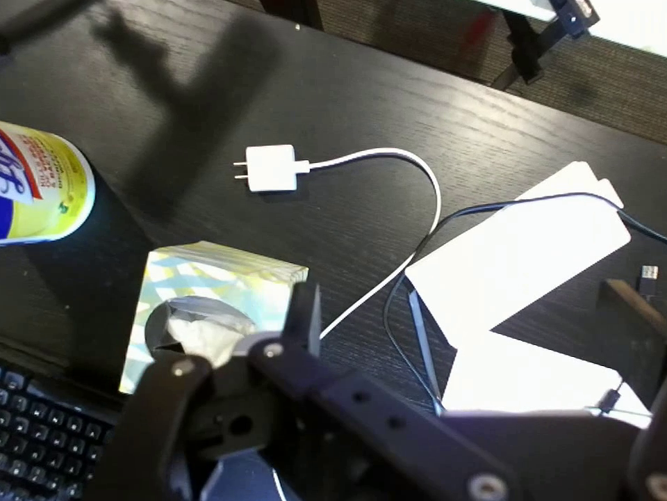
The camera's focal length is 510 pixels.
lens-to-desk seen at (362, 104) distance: 20.1 in.
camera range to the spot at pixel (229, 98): 20.4 in.
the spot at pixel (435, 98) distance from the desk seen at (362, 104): 2.9 in.
